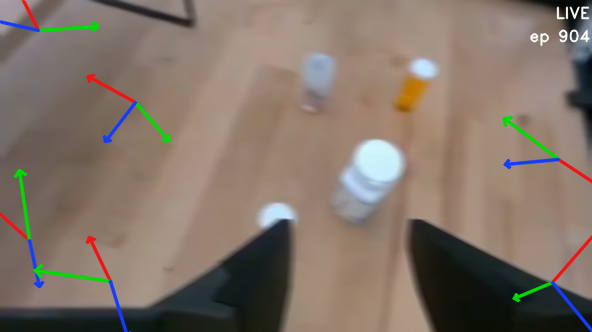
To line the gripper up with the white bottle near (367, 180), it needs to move 28 mm right.
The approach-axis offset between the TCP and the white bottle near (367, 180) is 155 mm.
